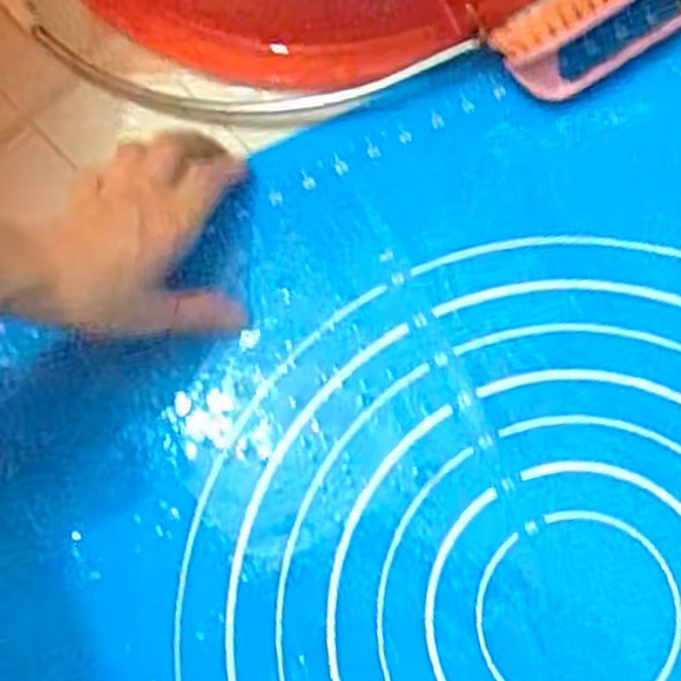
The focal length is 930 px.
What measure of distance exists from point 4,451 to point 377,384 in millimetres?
195

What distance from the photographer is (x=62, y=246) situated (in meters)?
0.45

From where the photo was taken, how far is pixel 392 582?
0.48 m

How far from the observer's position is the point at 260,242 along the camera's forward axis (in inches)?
20.74

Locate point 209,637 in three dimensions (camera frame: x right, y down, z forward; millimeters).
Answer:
(-65, 152, 482)

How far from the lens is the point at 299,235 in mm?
527

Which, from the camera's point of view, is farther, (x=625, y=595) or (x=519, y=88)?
(x=519, y=88)

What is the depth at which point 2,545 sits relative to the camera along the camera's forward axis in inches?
20.02

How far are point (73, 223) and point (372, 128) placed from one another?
17.7cm

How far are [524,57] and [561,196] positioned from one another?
7.8 cm

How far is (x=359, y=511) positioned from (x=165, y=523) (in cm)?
10.1

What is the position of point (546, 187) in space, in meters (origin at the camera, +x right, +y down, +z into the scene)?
(0.117, -0.086, 0.515)

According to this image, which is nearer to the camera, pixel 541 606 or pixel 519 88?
pixel 541 606

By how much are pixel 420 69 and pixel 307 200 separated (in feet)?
0.32

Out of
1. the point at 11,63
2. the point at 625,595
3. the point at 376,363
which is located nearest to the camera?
the point at 625,595

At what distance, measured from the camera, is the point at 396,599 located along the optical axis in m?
0.47

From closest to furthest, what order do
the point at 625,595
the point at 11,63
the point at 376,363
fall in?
1. the point at 625,595
2. the point at 376,363
3. the point at 11,63

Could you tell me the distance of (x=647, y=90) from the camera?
20.49 inches

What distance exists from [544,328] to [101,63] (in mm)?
299

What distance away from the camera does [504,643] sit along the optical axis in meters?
0.46

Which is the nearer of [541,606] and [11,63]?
[541,606]

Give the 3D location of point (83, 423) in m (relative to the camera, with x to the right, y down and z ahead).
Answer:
(-0.131, 0.044, 0.508)

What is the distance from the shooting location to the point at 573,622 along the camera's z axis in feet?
1.50
